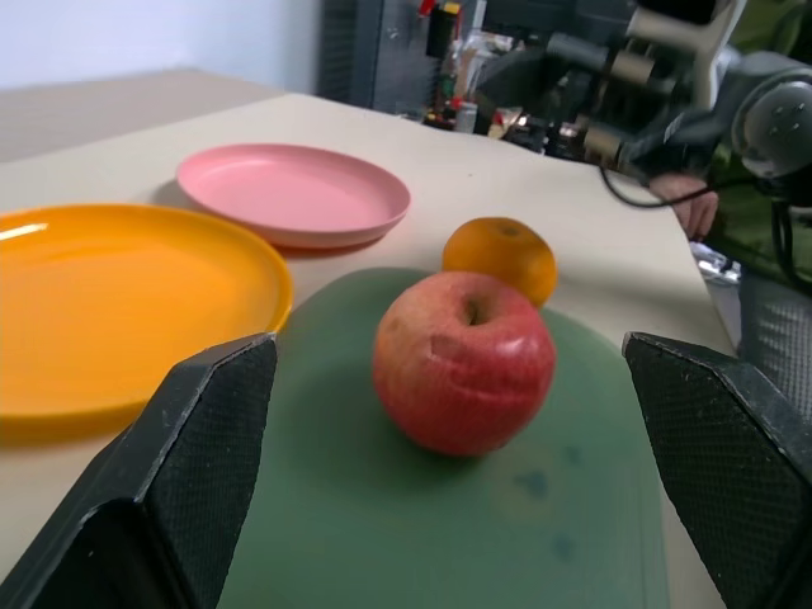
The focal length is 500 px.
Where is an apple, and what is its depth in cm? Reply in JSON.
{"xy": [463, 358], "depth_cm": 18.7}
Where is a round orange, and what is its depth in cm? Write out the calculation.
Position in the image: (500, 248)
Opposite edges: (453, 235), (556, 275)
Apparent size = sqrt((556 - 453)^2 + (275 - 235)^2) = 110 px
Real size ≈ 7.0 cm
Depth = focal length * real size / apparent size = 500 * 7.0 / 110 = 31.8 cm
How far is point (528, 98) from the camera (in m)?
0.255
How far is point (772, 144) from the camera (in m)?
0.310
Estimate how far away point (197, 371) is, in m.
0.074
